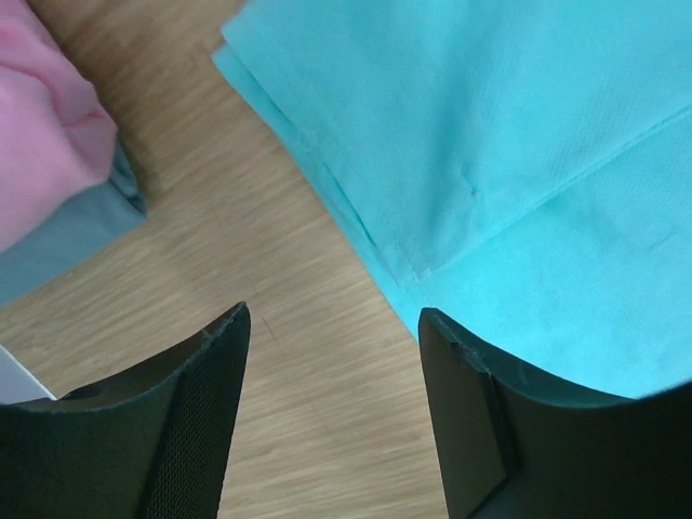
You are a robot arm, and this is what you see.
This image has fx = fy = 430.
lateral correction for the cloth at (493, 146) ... Right
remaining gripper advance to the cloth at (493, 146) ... 2.6 inches
